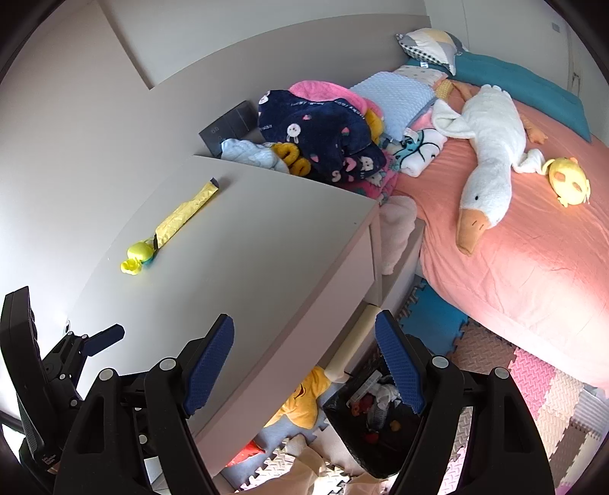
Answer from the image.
**Question:** Q: distance between pixel (347, 262) and pixel (117, 331) (metres)?
**Answer:** 0.267 meters

**Question:** I'd like to know which is nearer the camera: pixel (408, 265) or pixel (115, 291).
**Answer:** Pixel (115, 291)

**Question:** Distance of pixel (137, 91) relative to pixel (153, 194) (metres)?
**Answer:** 0.265 meters

**Question:** Figure out whether pixel (113, 220) or pixel (347, 262) is nearer the camera.
**Answer:** Pixel (347, 262)

**Question:** Say how far pixel (113, 220) is from pixel (408, 265). (in metres)
**Answer:** 0.773 meters

**Question:** Which would the camera see as farther away: pixel (153, 194) or pixel (137, 91)?
**Answer:** Pixel (153, 194)

**Question:** distance from camera to pixel (117, 331) (metres)?
**Answer:** 0.179 meters

